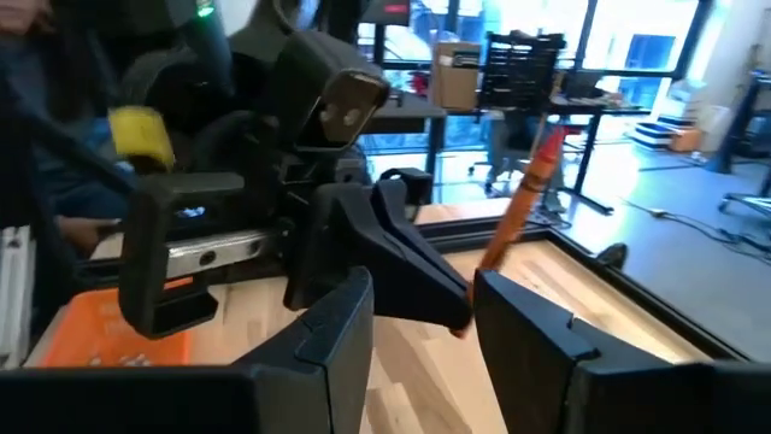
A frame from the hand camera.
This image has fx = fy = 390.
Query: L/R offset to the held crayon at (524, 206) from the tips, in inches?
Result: Right 1.5 inches.
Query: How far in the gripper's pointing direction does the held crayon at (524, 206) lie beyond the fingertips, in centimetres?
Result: ~4.4 centimetres.
